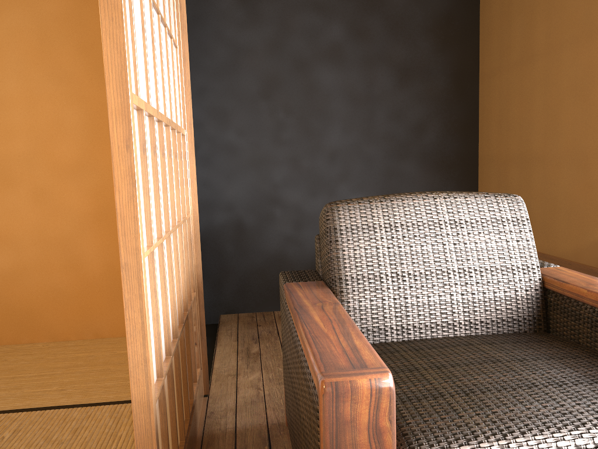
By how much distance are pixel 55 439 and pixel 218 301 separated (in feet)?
4.77

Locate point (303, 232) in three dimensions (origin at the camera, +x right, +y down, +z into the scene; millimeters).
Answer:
(26, -15, 3105)

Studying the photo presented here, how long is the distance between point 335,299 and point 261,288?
1843 millimetres

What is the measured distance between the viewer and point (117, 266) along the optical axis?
8.89 ft

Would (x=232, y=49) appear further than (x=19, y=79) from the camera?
Yes

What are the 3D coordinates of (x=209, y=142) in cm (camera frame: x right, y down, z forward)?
(-52, -53, 298)

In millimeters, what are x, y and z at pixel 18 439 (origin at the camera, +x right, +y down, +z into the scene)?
(-931, 679, 1717)

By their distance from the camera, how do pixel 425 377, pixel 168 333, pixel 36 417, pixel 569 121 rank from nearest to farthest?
pixel 425 377
pixel 168 333
pixel 36 417
pixel 569 121

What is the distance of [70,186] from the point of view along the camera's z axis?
8.64 ft

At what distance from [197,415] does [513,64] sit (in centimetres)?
231

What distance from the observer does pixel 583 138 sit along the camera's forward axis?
2.19m

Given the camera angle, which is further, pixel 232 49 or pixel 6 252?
pixel 232 49

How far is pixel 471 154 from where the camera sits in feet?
10.4

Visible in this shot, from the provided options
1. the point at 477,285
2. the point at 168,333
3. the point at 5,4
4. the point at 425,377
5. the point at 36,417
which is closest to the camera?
the point at 425,377

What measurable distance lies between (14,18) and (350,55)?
1.75 meters

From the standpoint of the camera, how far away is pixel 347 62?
3.01 m

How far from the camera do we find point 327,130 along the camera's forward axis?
305 centimetres

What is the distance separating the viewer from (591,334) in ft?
4.27

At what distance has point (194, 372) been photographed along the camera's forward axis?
1.82 m

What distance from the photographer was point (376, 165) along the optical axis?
3104 mm

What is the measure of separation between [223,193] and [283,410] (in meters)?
1.51

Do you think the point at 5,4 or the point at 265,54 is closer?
the point at 5,4

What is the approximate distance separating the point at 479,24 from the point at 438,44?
0.90 feet
